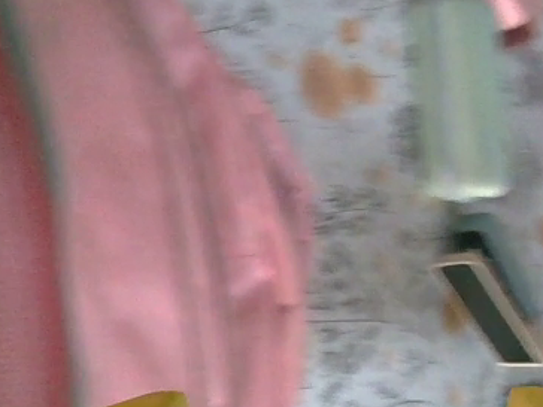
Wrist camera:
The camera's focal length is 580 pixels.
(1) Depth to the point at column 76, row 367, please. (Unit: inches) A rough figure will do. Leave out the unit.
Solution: 6
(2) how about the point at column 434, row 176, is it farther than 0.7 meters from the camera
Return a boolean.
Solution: False
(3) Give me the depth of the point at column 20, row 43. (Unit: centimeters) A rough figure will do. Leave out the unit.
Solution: 16
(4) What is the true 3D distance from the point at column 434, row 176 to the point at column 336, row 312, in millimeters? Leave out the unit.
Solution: 144
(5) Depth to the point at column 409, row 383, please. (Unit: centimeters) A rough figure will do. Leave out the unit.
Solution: 42
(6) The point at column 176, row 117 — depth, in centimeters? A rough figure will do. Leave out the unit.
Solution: 21
